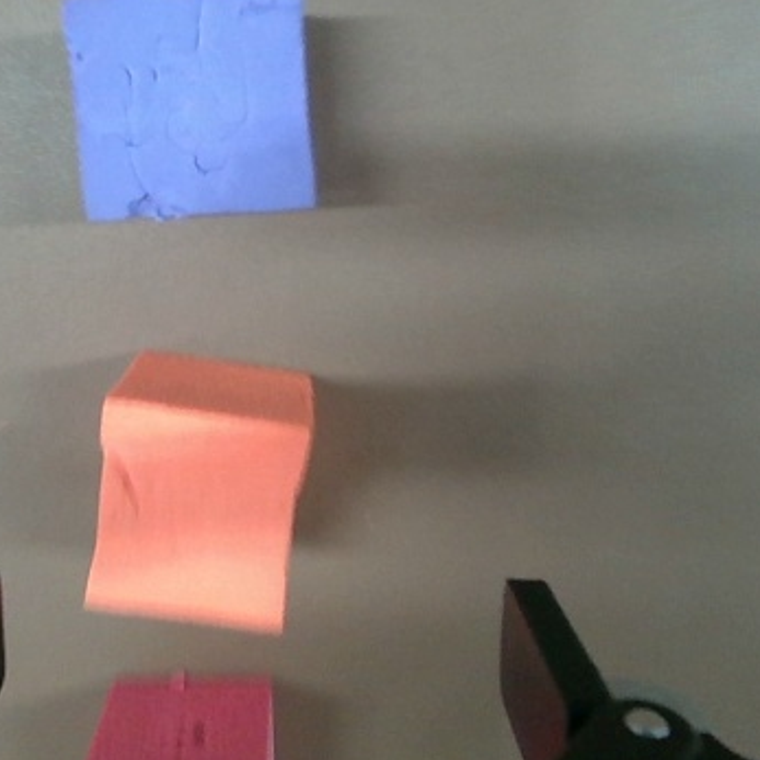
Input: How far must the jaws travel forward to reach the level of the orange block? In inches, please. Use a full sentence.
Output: Ignoring sideways offset, the orange block is ahead of the fingertips along the gripper's axis by 3 inches.
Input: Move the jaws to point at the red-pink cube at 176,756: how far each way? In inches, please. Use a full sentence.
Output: Centering the claw on the red-pink cube at 176,756 means moving it 1 inch left and 4 inches down.
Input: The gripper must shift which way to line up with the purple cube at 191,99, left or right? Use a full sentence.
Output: The purple cube at 191,99 is positioned to the gripper's left.
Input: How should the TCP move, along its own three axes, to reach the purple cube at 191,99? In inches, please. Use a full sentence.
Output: The hand-frame displacement from the fingertips to the purple cube at 191,99 is 1 inch left, 4 inches up and 3 inches forward.
